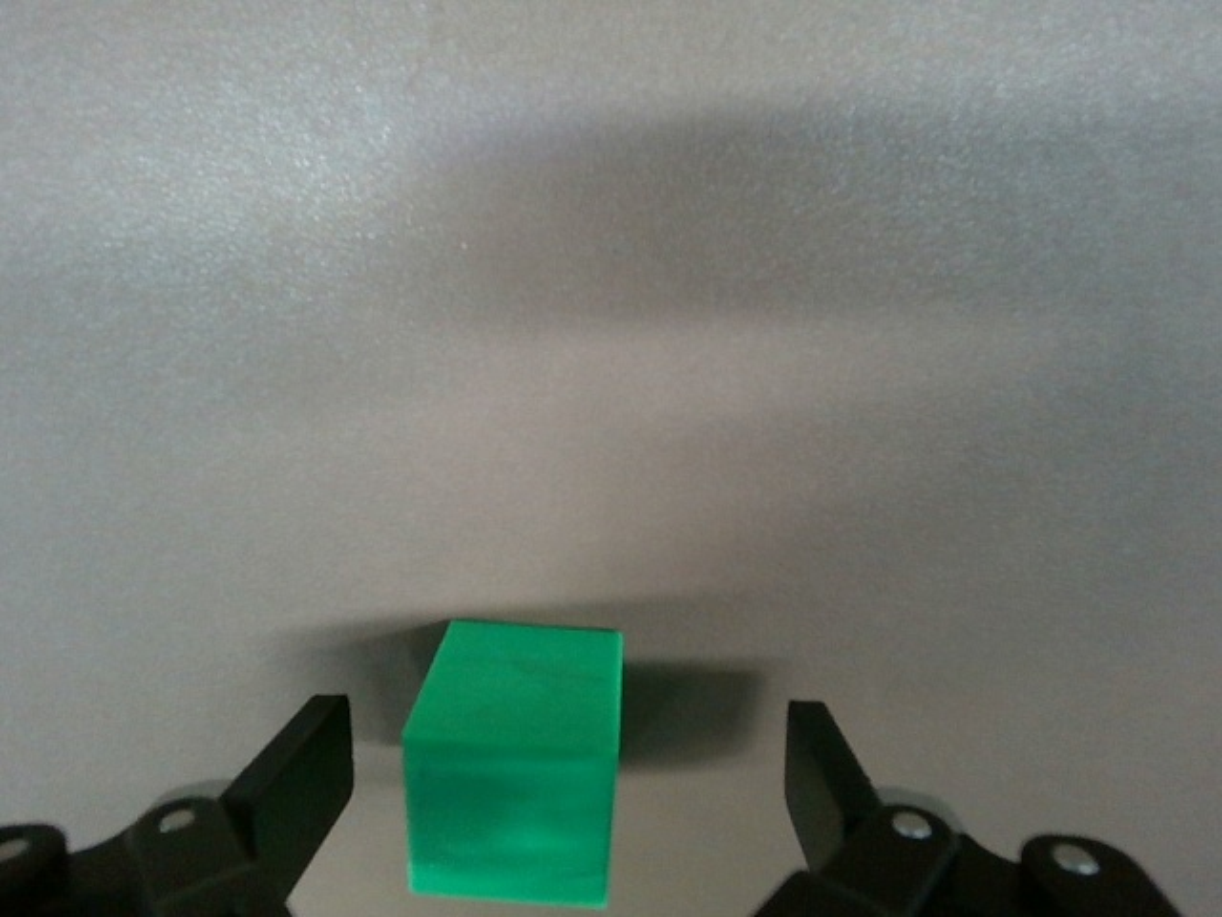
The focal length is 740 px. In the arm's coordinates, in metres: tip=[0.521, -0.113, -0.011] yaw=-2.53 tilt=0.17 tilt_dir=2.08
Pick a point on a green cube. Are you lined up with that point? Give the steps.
Green cube: at (516, 757)
Going straight down, the gripper lands at: (570, 746)
Gap right in the picture ≈ -0.003 m
Gap up in the picture ≈ 0.028 m
Picture right, in the arm's axes = (cos(yaw), sin(yaw)) = (cos(-2.53), sin(-2.53)) = (-0.819, -0.574)
Picture up, in the arm's axes = (-sin(yaw), cos(yaw)) = (0.574, -0.819)
Move = gap right · picture right + gap up · picture up = -0.003 · (-0.819, -0.574) + 0.028 · (0.574, -0.819) = (0.019, -0.021) m
Target = tip + move = (0.521, -0.113) + (0.019, -0.021) = (0.540, -0.134) m
Length of the move = √(0.019² + (-0.021)²) = 0.028 m
Lined up (within 0.02 m)? 0.028 ≥ 0.02, so no
